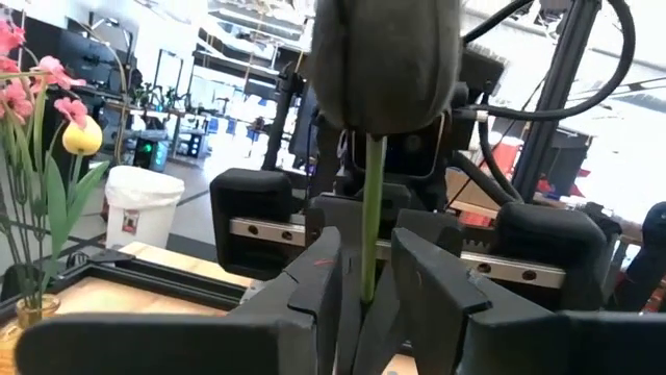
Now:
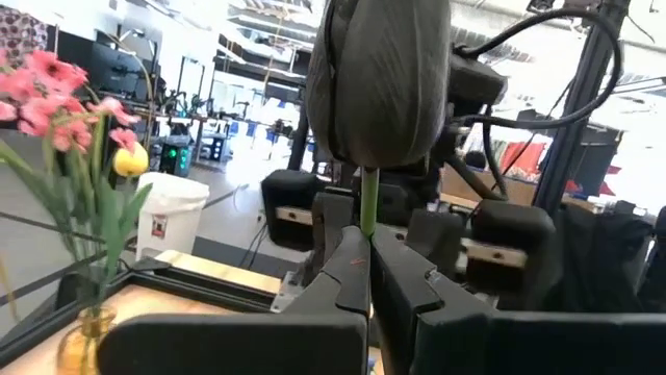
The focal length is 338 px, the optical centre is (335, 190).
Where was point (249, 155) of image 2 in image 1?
[228, 152]
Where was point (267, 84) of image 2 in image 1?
[248, 81]
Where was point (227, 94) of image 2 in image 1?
[206, 89]
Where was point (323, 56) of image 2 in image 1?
moved
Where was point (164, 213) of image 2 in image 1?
[136, 208]
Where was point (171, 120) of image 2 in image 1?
[146, 113]
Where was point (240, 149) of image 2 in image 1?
[220, 146]
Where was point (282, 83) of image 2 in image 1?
[263, 80]
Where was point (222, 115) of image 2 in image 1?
[200, 110]
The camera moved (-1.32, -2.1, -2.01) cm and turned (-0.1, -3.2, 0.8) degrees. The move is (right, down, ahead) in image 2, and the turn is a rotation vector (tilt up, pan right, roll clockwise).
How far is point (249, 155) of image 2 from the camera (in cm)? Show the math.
Match in image 1: (228, 152)
Lens distortion: small
Corrected for the turn = (228, 152) rotated by (0.1, 3.2, -0.8) degrees = (248, 153)
Parallax in y = 153 - 155 = -2 px, too small to triangulate
Depth ≈ 531.2 cm
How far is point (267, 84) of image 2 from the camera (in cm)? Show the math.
Match in image 1: (248, 81)
Lens distortion: small
Corrected for the turn = (248, 81) rotated by (0.1, 3.2, -0.8) degrees = (266, 83)
Parallax in x = 266 - 267 = -1 px, too small to triangulate
Depth ≈ 515.4 cm
